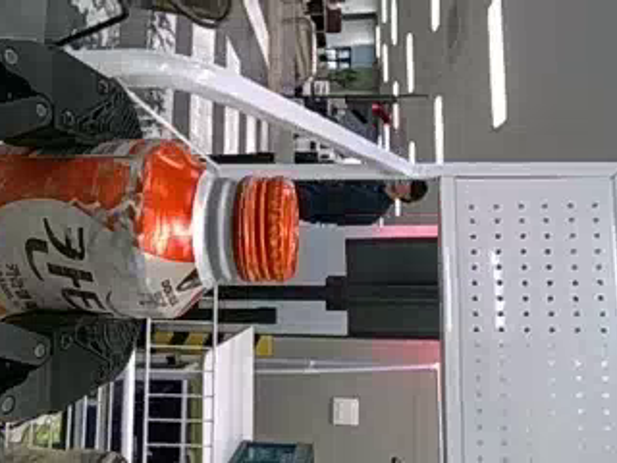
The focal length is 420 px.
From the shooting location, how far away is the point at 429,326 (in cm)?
136.8

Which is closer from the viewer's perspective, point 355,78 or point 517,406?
point 517,406

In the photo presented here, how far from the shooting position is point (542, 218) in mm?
441

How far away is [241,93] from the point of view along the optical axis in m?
0.251

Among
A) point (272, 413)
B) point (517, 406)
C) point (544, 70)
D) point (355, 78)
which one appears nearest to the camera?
point (517, 406)

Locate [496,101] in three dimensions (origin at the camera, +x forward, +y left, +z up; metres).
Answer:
(3.877, -1.720, 1.195)

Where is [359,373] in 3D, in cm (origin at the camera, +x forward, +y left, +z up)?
(203.6, -24.6, -68.7)

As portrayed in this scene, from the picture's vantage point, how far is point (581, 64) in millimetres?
2736

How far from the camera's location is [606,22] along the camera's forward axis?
253.4 cm

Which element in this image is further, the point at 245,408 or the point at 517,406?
the point at 245,408

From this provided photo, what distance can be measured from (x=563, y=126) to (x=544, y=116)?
289 millimetres

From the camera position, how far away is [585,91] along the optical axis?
269.1cm

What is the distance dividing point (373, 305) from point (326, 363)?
802 mm

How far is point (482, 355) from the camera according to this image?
1.418ft

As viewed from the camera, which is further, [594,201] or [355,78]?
[355,78]

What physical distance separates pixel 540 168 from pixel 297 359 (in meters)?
1.762

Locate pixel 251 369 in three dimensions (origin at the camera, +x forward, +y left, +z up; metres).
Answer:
(1.596, 0.220, -0.530)

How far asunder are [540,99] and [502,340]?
3349 mm

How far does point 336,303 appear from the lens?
4.386 feet

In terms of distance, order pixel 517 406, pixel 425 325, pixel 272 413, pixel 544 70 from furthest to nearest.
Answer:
pixel 544 70 → pixel 272 413 → pixel 425 325 → pixel 517 406

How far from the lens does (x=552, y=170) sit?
0.444 metres

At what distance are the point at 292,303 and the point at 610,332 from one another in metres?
1.718

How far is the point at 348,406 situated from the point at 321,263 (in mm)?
699
